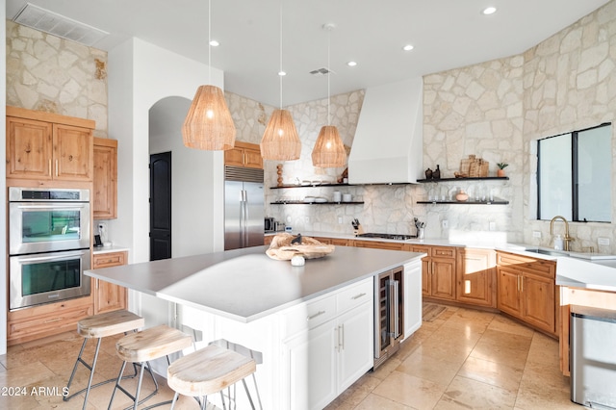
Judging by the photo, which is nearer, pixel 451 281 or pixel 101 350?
pixel 101 350

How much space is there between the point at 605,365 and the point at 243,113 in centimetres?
612

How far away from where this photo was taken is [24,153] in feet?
11.4

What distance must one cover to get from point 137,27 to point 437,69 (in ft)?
13.8

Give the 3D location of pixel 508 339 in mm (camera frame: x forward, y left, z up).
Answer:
(3709, -2162, -1447)

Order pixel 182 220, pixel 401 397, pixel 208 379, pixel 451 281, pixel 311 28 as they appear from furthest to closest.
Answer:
1. pixel 182 220
2. pixel 451 281
3. pixel 311 28
4. pixel 401 397
5. pixel 208 379

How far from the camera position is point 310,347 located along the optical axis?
2.13 m

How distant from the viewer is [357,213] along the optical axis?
6367 millimetres

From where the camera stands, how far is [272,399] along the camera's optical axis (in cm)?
196

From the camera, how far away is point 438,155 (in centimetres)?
550

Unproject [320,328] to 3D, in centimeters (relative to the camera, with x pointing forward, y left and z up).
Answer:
(222, -8, -80)

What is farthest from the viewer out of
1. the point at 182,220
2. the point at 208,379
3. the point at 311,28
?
the point at 182,220

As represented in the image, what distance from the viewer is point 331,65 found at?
16.8 ft

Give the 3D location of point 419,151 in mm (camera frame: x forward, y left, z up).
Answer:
(5516, -1781, 856)

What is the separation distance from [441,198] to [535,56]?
2260mm

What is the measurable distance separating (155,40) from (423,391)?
480 centimetres

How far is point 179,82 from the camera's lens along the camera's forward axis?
4.79 m

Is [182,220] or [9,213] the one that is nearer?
[9,213]

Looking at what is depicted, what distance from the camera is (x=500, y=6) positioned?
357cm

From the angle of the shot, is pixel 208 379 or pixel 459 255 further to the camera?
pixel 459 255

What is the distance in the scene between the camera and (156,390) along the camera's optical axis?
2600 mm

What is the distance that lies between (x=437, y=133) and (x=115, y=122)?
185 inches

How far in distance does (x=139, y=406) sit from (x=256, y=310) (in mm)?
1462
